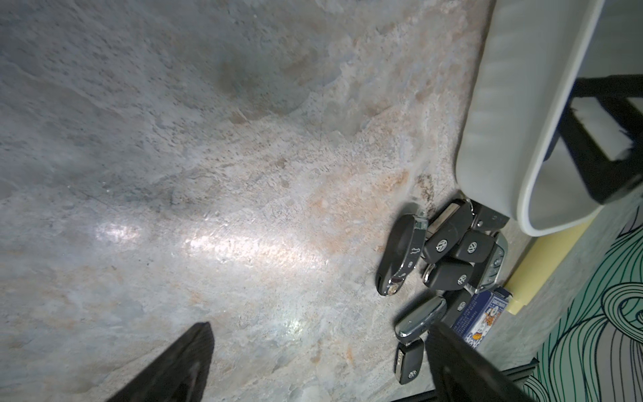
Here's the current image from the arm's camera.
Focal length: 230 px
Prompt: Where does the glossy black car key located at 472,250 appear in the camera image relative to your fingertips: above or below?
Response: above

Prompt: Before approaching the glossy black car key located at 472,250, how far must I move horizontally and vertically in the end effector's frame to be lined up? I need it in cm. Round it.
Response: right: 16 and down: 6

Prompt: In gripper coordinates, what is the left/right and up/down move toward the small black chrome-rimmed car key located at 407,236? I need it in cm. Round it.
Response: right: 8 and down: 2

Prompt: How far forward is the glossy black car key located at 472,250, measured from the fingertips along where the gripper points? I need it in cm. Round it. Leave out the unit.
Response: 13

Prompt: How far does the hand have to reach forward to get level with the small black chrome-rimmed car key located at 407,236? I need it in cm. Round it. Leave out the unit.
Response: 10

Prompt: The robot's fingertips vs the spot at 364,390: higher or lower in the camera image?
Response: higher

